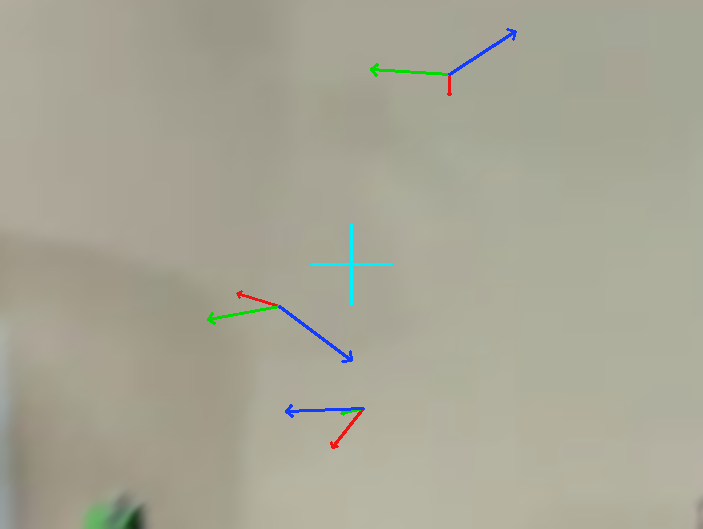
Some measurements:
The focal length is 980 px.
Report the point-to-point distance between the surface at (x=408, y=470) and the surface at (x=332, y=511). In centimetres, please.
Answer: approximately 3.9 cm
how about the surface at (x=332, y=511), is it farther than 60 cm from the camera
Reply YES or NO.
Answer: NO
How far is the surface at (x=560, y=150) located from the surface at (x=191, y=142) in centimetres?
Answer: approximately 14.7 cm
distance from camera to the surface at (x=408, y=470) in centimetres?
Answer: approximately 40.8 cm
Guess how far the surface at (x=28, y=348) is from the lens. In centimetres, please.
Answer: approximately 42.6 cm
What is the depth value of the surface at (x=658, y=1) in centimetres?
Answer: approximately 35.0 cm
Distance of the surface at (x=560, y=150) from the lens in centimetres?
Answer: approximately 36.9 cm
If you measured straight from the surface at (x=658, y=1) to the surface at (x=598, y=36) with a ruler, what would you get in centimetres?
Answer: approximately 2.7 cm
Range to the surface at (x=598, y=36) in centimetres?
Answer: approximately 35.7 cm
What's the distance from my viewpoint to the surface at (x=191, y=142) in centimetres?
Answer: approximately 39.2 cm
